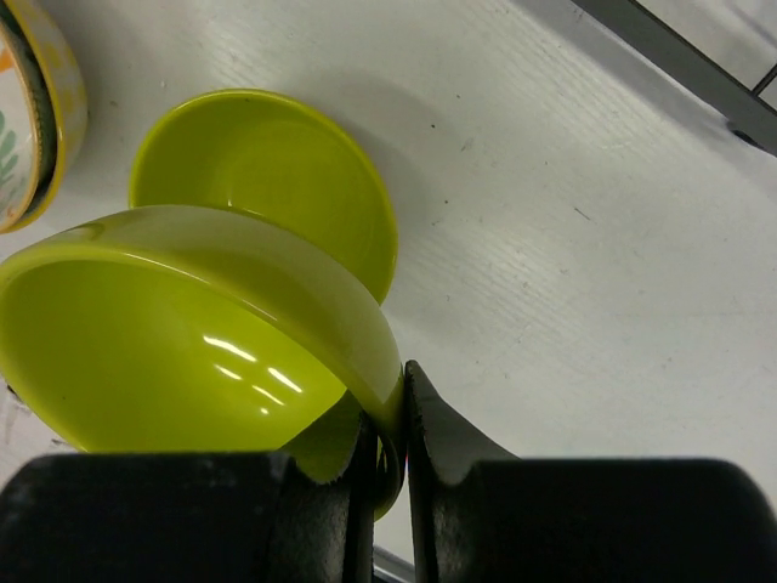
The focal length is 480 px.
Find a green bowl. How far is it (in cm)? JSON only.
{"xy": [251, 152], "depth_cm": 21.4}
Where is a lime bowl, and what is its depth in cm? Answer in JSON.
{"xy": [165, 328], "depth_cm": 16.4}
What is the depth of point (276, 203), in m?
0.23
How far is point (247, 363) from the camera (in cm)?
17.5
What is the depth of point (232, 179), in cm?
22.1
